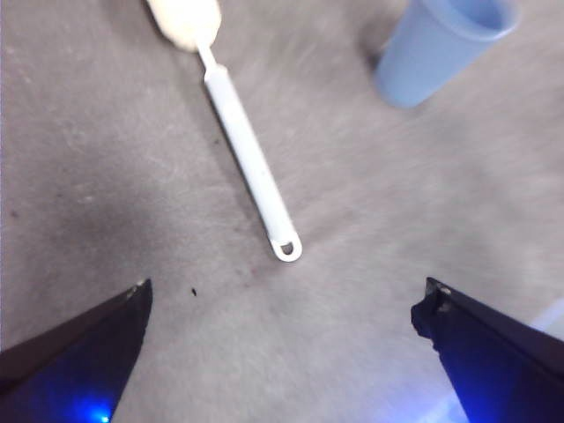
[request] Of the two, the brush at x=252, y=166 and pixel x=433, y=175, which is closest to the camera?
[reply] the brush at x=252, y=166
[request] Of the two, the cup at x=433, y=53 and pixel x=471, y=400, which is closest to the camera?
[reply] pixel x=471, y=400
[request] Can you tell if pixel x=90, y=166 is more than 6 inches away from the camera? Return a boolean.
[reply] true
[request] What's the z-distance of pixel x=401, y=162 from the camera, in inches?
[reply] 14.4 inches
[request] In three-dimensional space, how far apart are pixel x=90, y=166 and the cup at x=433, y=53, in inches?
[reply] 10.9 inches
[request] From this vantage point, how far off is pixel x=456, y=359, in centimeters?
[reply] 11.3 centimeters
